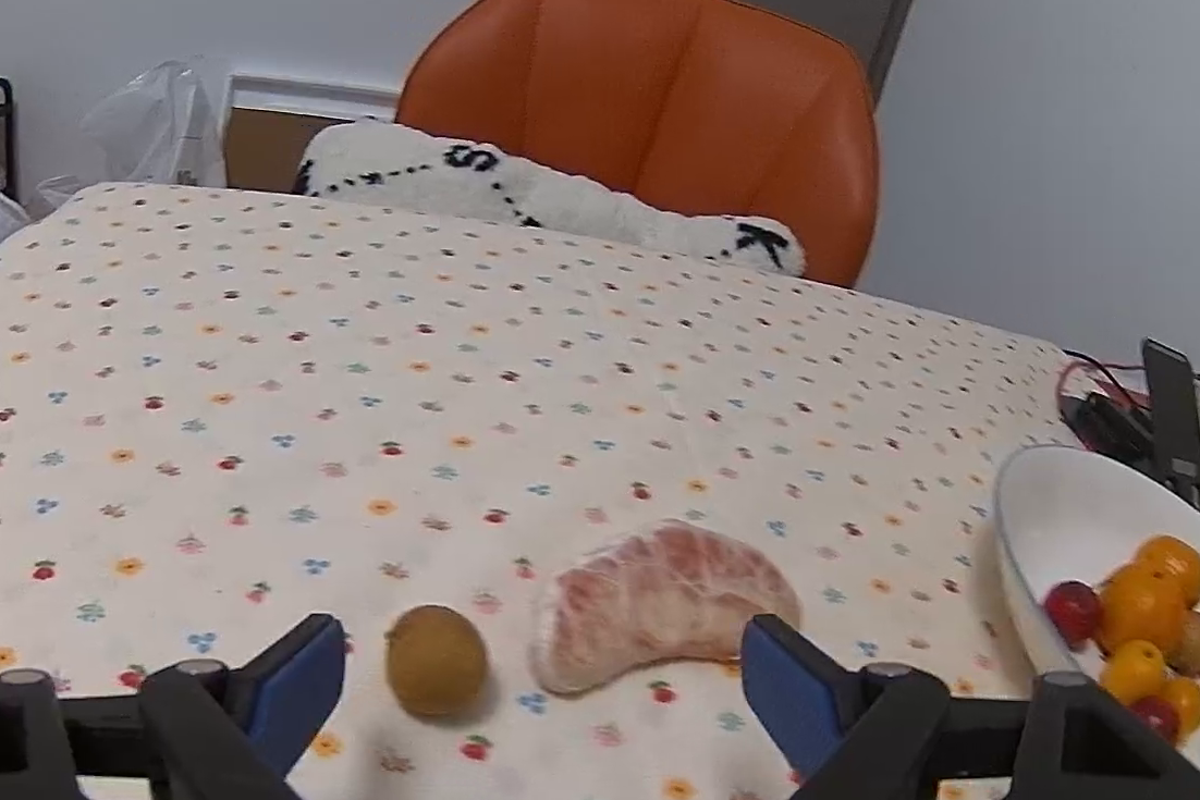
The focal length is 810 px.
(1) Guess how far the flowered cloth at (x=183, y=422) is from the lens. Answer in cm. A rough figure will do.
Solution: 26 cm
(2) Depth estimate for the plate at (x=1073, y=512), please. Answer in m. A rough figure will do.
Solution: 0.31 m
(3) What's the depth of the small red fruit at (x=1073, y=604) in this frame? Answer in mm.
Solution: 254 mm
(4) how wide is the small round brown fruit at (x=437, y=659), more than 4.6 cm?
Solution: no
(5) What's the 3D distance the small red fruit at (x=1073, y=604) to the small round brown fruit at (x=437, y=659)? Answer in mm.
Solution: 232 mm
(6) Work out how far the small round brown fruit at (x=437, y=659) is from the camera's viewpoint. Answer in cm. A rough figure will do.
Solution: 19 cm
